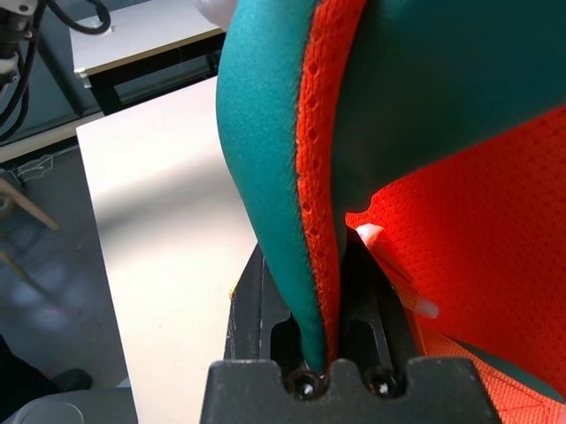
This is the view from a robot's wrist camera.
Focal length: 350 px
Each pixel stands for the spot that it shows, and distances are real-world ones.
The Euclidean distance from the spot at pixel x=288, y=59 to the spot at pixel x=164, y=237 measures 332 millimeters.
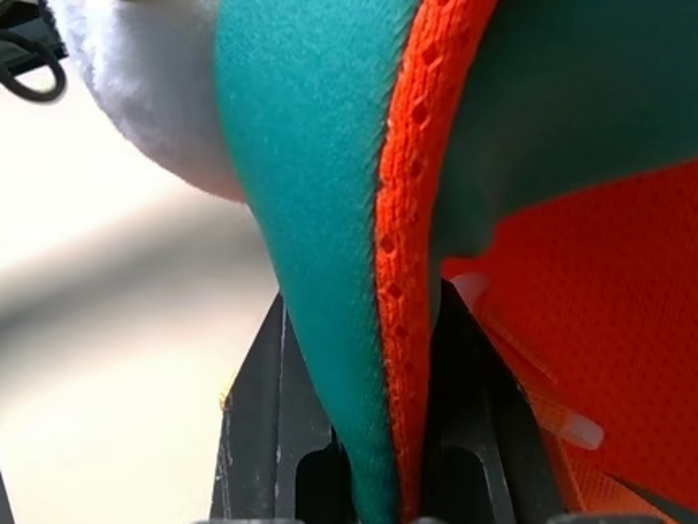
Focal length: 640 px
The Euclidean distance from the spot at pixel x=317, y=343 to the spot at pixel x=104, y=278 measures 329 millimeters.
